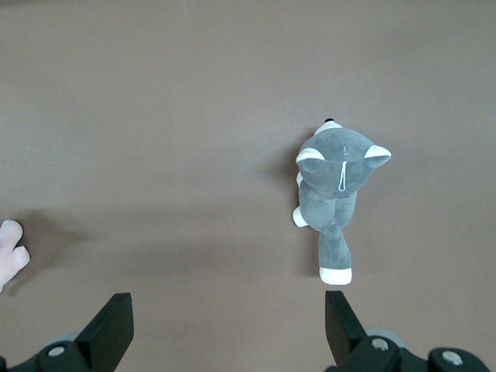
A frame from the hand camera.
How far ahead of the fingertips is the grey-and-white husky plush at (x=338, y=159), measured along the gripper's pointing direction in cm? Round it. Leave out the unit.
32
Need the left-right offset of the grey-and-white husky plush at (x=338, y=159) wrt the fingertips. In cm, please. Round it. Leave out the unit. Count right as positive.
+14
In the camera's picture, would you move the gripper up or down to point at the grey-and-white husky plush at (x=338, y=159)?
up
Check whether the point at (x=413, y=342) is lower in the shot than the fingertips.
yes
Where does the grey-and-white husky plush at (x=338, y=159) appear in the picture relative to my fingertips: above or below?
above
